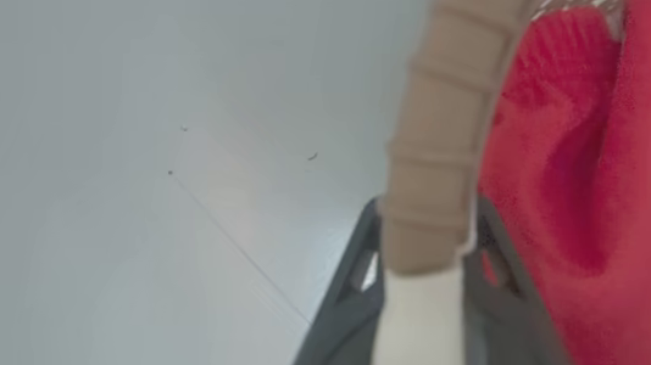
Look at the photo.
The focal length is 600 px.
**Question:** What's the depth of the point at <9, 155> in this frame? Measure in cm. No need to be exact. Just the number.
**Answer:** 26

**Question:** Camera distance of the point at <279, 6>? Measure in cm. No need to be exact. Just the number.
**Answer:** 23

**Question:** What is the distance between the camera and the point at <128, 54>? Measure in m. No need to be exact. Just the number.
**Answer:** 0.24

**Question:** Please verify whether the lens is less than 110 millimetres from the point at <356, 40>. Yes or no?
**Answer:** no

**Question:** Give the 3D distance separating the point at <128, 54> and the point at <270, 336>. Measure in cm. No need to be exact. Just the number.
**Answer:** 12

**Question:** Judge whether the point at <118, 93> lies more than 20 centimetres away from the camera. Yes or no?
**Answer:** yes

